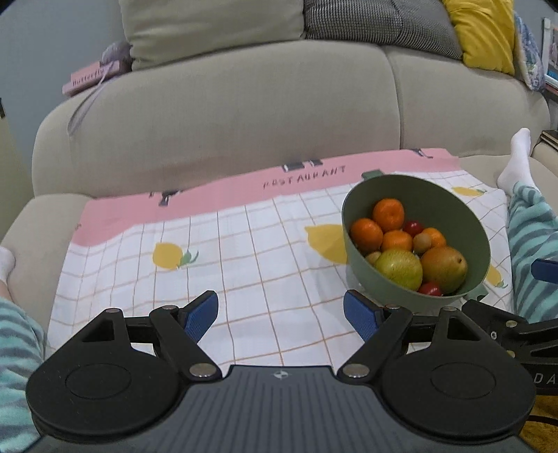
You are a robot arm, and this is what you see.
1. What depth does the camera see the green bowl @ 363,206 at (cm)?
33.5
2. Please report the distance between the lens and the brownish pear @ 444,268. In cm, please.
25.1
3. Distance from camera: which is greater, the pink book @ 91,78 or the checked cloth @ 244,265?
pink book
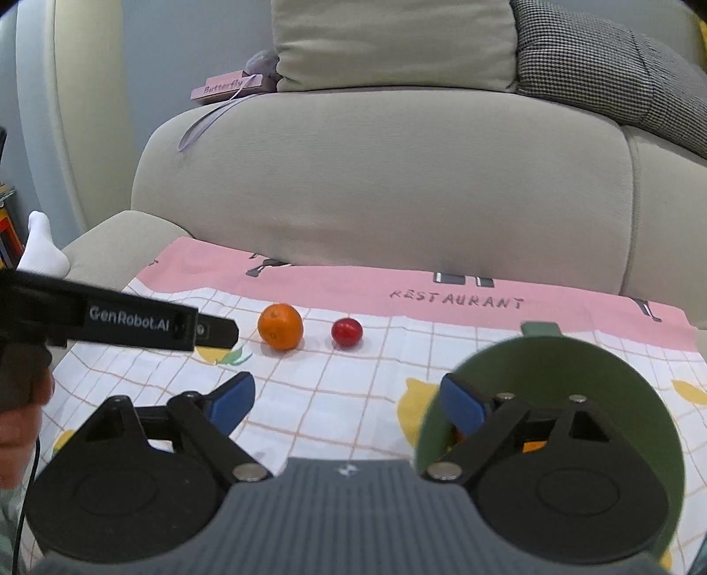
4. What depth does the camera see the green bowl @ 575,367 at (cm)?
20.5
5. Please report the distance between the lens and the pink box marked Butterfly @ 226,87. In cm, please.
54.7
6. Distance from camera: which is greater, the red fruit @ 347,332 or pixel 418,413?
red fruit @ 347,332
